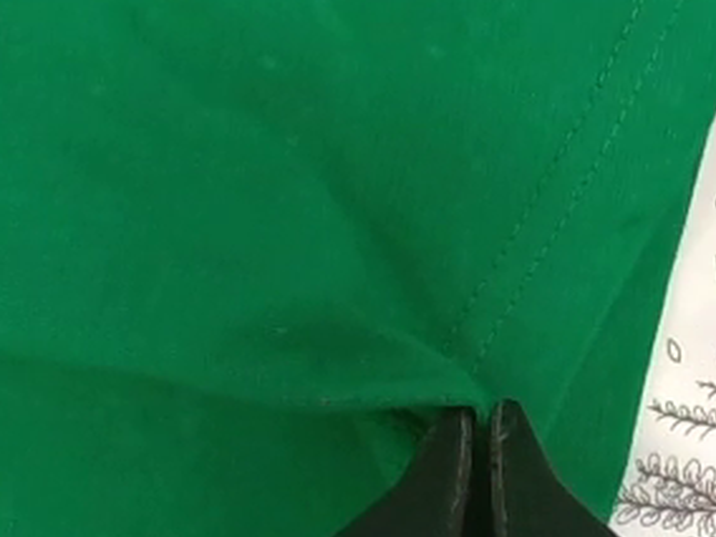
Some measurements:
distance from camera to the spot at (407, 303): 6.6 inches
distance from camera to the spot at (422, 414): 6.5 inches
distance from camera to the spot at (497, 291): 6.7 inches
